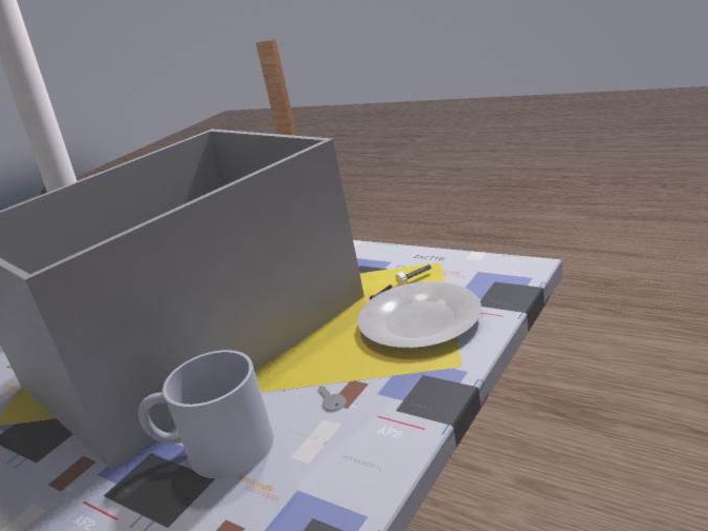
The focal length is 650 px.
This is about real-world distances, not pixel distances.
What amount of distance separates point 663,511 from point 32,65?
62.16 inches

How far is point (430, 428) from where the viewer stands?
2.028ft

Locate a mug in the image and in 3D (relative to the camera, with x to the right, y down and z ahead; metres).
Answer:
[218,424], at (-0.123, 0.143, 0.579)

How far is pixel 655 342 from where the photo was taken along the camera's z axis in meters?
2.089

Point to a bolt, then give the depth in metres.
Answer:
(404, 278), 0.865 metres

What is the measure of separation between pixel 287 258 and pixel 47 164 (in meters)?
0.400

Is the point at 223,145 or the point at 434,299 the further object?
the point at 223,145

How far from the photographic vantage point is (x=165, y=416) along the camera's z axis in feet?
2.225

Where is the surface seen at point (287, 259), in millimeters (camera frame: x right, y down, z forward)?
(-79, -7, 758)

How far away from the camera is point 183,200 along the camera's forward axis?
36.62 inches

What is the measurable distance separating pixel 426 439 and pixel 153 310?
296 millimetres

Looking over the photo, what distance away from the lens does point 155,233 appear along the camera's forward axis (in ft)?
2.062

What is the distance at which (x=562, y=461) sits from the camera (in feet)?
5.627

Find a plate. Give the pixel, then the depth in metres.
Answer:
(419, 314), 0.796 metres

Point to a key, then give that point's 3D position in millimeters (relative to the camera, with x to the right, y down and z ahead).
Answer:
(332,399), at (-23, 141, 679)

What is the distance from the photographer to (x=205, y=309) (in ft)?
2.259

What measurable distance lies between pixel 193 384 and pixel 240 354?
6.1 cm

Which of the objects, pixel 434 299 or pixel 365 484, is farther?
pixel 434 299

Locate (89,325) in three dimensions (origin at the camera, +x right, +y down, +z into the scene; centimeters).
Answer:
(-24.8, 5.6, 59.7)

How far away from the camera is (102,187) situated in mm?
840

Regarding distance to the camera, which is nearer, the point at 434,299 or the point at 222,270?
the point at 222,270
